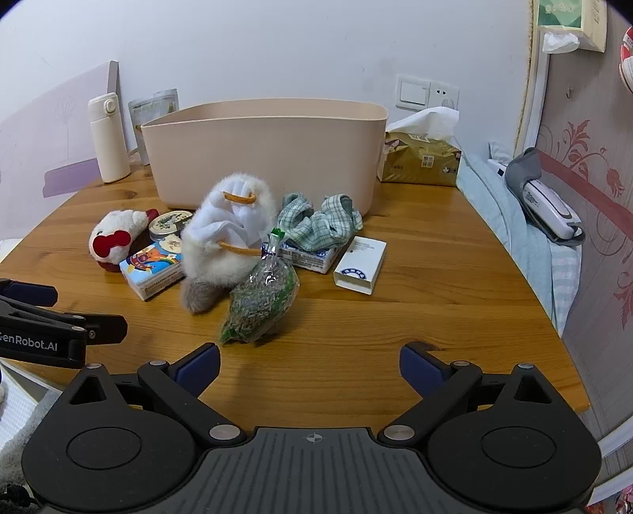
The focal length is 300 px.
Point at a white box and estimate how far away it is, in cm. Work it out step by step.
Location: (357, 270)
Endpoints: (342, 257), (378, 269)
Apparent size = sqrt((378 - 342)**2 + (269 - 257)**2) = 38 px
Actual size ~ 3.3 cm
Depth = focal length * actual size / apparent size = 300 * 3.3 / 38 = 26.1 cm
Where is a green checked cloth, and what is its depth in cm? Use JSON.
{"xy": [328, 227], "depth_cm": 23.8}
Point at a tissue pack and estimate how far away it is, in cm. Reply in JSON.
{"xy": [414, 159], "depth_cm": 40.4}
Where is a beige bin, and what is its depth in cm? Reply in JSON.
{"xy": [319, 148], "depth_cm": 26.5}
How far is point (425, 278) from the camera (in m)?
0.256
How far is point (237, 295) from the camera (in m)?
0.191
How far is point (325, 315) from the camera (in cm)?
22.1
